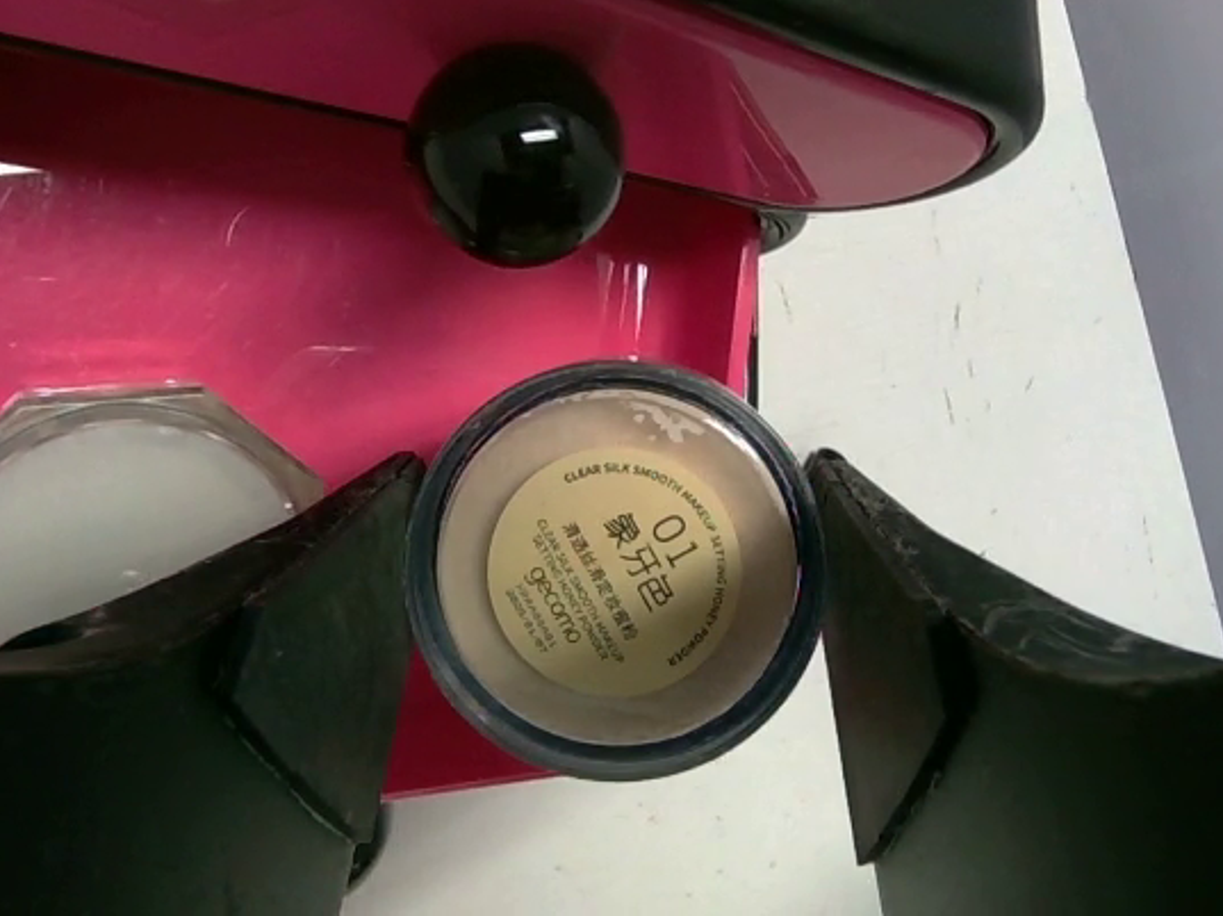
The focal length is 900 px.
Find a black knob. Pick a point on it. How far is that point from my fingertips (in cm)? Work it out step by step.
Where the fingertips would meet: pixel (620, 478), depth ≈ 14.9 cm
Black knob: pixel (515, 128), depth ≈ 11.5 cm
Ahead = object depth - fingertip depth = 11.5 - 14.9 = -3.4 cm
Right of the fingertips ≈ -1.2 cm
Down from the fingertips ≈ -4.9 cm
Distance = sqrt(ahead^2 + right^2 + down^2) = sqrt((-3.4)^2 + (-1.2)^2 + (-4.9)^2) = 6.1 cm
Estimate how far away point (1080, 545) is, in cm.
44.8
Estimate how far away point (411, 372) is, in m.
0.198
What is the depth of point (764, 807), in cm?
32.2
